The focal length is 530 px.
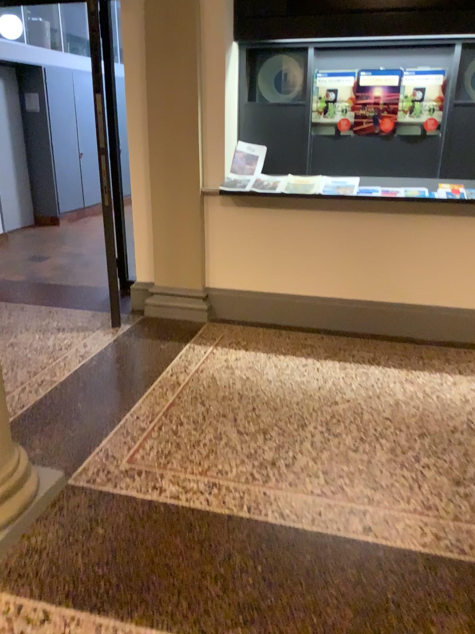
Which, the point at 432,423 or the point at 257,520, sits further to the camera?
the point at 432,423

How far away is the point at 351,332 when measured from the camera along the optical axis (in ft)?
12.5

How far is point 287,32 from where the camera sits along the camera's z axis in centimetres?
366

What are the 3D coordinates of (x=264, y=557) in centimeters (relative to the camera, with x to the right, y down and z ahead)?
(10, 85, 182)

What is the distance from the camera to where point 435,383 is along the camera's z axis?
9.88ft

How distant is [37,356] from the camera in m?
3.31

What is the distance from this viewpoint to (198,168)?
3762mm

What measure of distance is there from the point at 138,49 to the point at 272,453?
282cm

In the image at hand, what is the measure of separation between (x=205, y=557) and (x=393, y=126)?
10.1 ft

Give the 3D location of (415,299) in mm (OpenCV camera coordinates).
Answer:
(1256, -73, 3686)

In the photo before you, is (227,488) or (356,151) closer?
(227,488)

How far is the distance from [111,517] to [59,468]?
0.40 m

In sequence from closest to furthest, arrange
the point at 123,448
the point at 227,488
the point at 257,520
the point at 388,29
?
the point at 257,520 → the point at 227,488 → the point at 123,448 → the point at 388,29

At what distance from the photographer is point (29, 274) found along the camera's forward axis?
16.1ft

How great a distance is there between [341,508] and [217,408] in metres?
0.89

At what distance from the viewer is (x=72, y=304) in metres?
4.20

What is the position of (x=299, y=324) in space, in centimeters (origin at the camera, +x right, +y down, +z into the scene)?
(47, 11, 392)

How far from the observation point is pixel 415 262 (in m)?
3.62

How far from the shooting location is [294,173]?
3.89 meters

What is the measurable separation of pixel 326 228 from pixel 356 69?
3.60 ft

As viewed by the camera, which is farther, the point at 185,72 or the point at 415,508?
the point at 185,72

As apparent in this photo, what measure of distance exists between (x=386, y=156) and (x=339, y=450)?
2.29 metres

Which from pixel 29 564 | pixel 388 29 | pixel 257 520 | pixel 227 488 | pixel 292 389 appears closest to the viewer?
pixel 29 564
